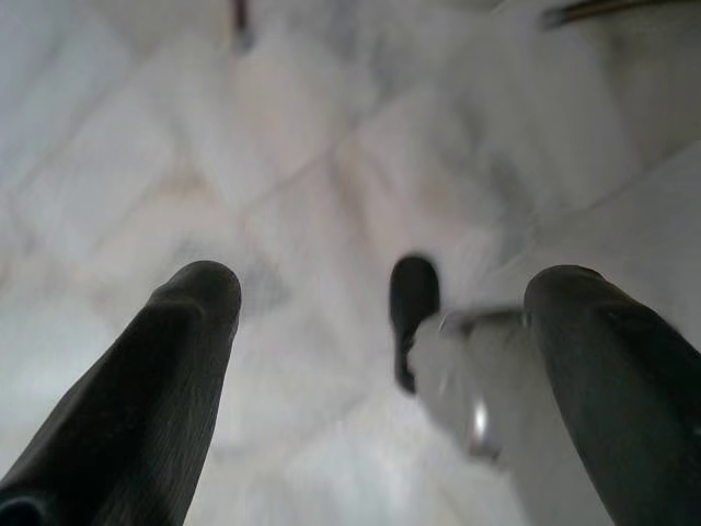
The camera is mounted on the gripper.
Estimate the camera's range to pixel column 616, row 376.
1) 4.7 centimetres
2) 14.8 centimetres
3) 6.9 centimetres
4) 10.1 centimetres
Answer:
3)
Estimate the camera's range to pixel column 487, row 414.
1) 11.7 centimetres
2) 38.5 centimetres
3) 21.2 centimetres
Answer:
3)
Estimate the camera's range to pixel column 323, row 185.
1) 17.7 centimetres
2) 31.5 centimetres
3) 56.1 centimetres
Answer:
3)
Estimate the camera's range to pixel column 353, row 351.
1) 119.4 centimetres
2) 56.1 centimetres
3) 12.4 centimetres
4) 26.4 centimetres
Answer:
2)
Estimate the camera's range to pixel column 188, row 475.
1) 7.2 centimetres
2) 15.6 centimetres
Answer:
1)
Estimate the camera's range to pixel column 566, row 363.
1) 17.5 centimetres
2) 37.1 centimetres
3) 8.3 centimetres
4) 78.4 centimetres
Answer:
3)
